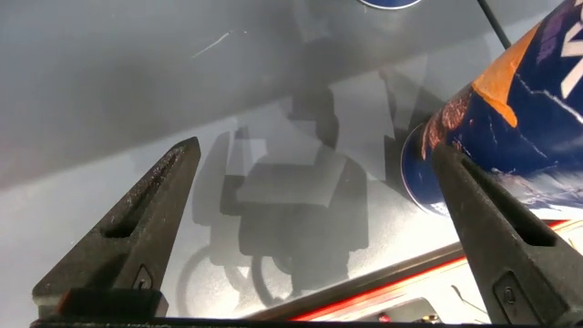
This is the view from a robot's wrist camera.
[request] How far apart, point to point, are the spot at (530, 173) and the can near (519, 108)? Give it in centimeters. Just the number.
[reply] 2.1
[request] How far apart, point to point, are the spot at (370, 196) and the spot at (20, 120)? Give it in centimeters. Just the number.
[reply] 23.9
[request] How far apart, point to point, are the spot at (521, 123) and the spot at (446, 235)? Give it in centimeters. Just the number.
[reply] 10.9
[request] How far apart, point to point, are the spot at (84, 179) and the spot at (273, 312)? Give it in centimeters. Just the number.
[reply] 14.9
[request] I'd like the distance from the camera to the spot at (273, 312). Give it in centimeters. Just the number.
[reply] 17.9
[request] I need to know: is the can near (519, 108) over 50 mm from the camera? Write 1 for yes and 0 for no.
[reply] 1
